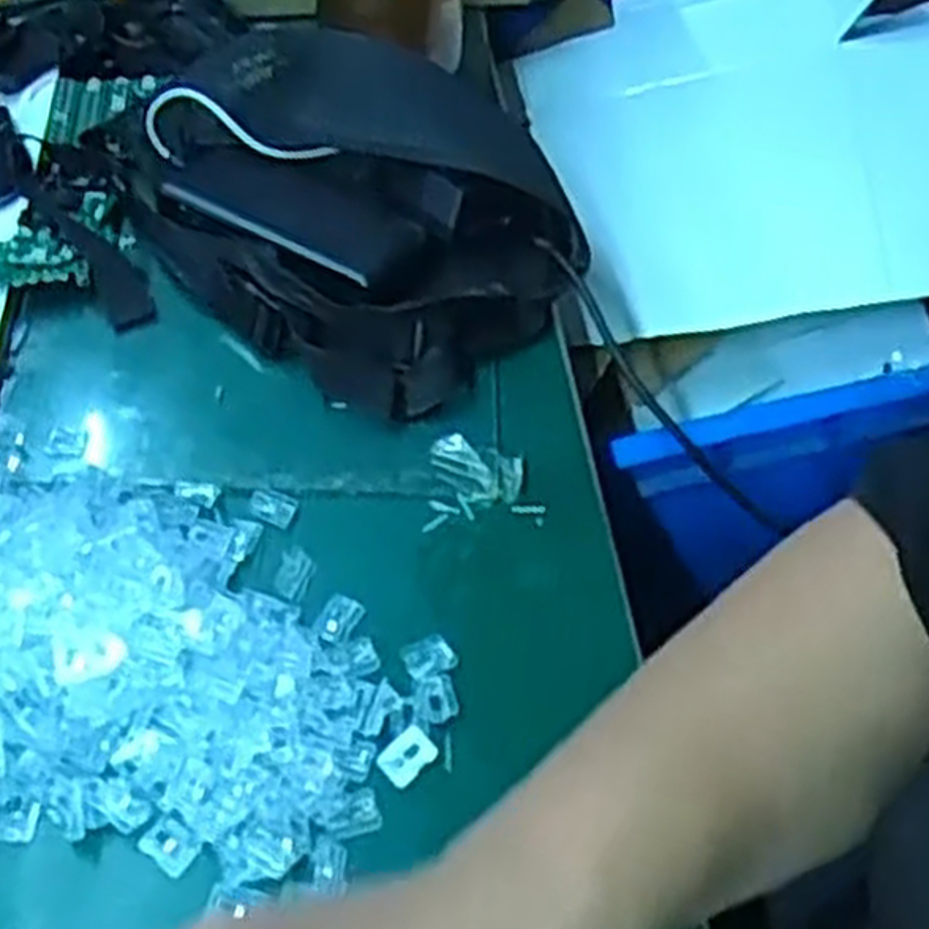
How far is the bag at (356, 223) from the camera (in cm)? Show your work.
Edge pixels: (196, 60), (534, 342)
Physical span ≈ 25.4 cm
Span in pixels = √((534 − 196)² + (342 − 60)²) = 440 px
Focal length ≈ 1210 px
Distance from the camera = focal length × physical span ÷ span in pixels = 1210 × 25.4 ÷ 440 = 69.8 cm
